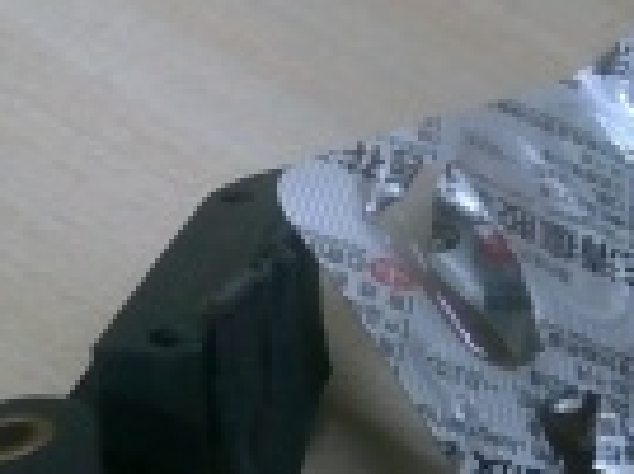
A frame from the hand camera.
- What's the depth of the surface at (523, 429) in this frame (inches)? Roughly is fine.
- About 3 inches.
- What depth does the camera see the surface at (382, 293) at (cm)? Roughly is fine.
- The surface at (382, 293) sits about 9 centimetres away.
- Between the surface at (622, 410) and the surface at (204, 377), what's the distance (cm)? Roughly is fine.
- My estimate is 4 centimetres.
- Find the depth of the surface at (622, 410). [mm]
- That's 85 millimetres.
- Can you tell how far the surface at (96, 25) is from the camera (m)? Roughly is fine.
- The surface at (96, 25) sits about 0.13 metres away.
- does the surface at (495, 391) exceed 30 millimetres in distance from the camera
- yes
